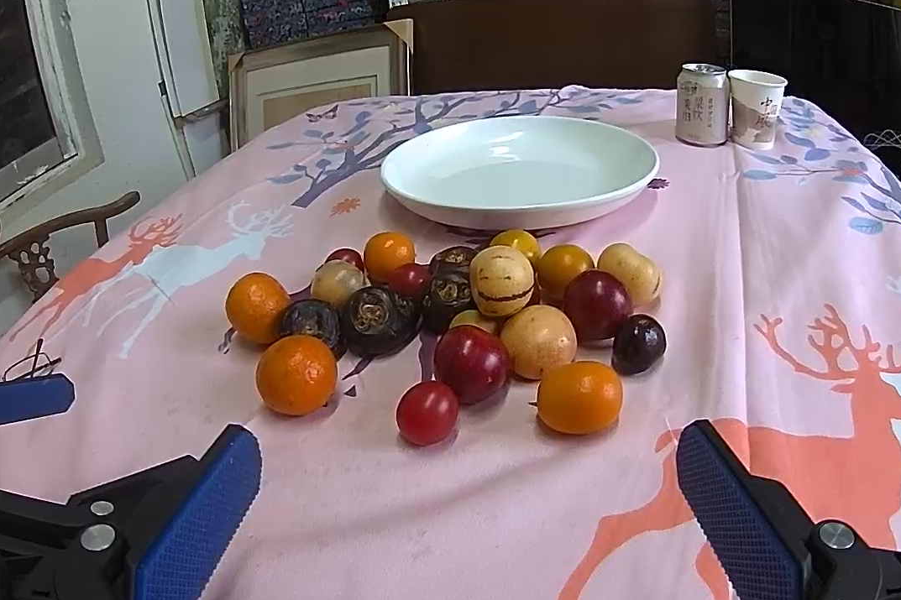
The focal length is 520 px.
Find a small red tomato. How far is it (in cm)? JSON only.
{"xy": [428, 408], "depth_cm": 23.7}
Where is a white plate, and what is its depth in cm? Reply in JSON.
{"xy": [512, 169], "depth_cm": 51.0}
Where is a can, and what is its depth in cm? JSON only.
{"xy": [704, 86], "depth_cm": 51.4}
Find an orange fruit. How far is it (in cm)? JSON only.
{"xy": [298, 370], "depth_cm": 25.5}
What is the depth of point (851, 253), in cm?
32.3
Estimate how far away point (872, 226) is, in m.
0.347
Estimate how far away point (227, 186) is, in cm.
56.1
